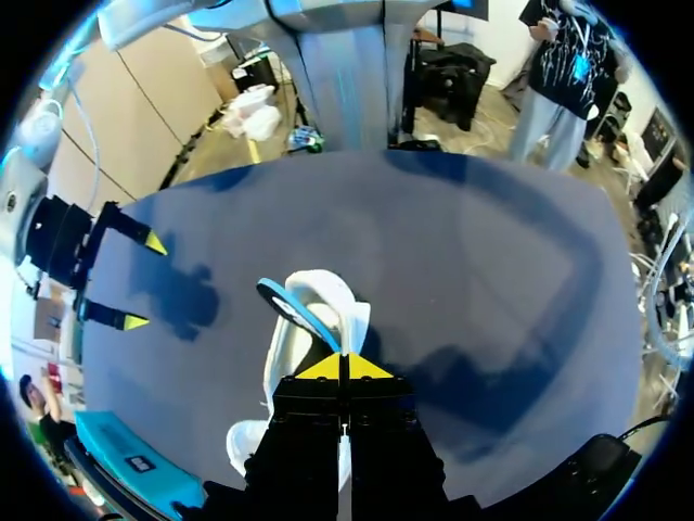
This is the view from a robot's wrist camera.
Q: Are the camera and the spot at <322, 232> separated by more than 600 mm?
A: no
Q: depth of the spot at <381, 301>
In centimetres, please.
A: 29.4 cm
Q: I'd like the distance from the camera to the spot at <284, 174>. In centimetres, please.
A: 40.0 cm
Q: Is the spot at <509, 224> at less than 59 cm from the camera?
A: yes
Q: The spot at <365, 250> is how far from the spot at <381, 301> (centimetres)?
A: 7.6 cm
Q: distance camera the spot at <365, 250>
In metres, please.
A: 0.322 m
